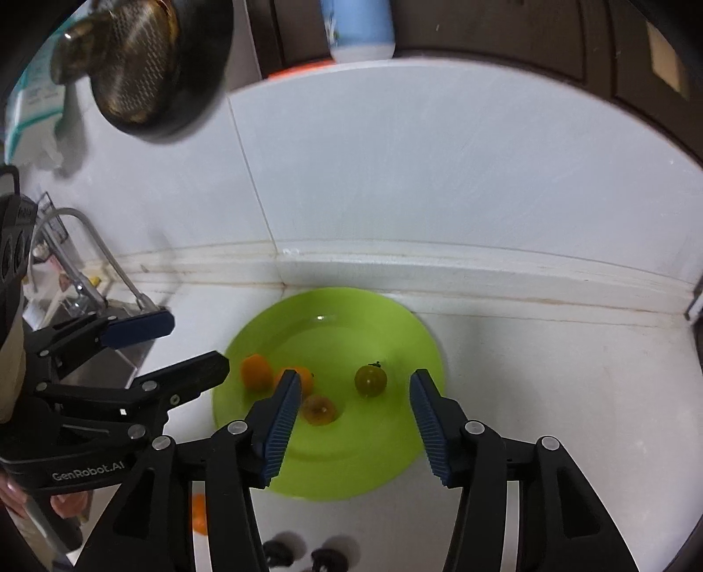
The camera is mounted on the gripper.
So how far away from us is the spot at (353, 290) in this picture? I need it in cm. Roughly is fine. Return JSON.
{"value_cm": 30}

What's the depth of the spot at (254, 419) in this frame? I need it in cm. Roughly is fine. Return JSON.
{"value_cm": 8}

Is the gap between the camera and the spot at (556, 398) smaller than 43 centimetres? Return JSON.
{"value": true}

